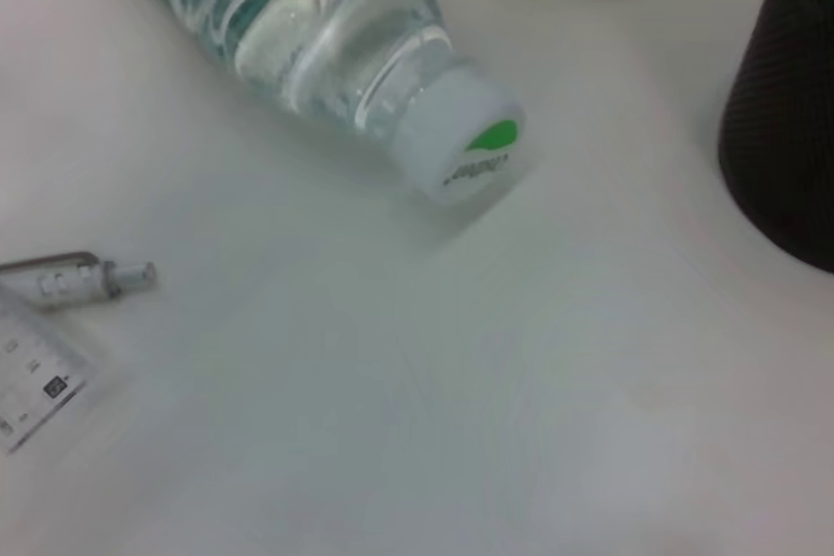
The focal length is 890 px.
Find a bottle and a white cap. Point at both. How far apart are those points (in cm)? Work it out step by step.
Bottle: at (338, 37), depth ≈ 21.9 cm
White cap: at (458, 132), depth ≈ 21.1 cm
Gap in the image plane ≈ 3.8 cm
Depth gap = 21.9 - 21.1 = 0.8 cm
Straight-line distance = sqrt(gap in the image plane^2 + depth gap^2) = sqrt(3.8^2 + 0.8^2) = 3.9 cm
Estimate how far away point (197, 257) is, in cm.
25.7
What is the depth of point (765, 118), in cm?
20.9
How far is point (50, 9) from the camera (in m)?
0.298
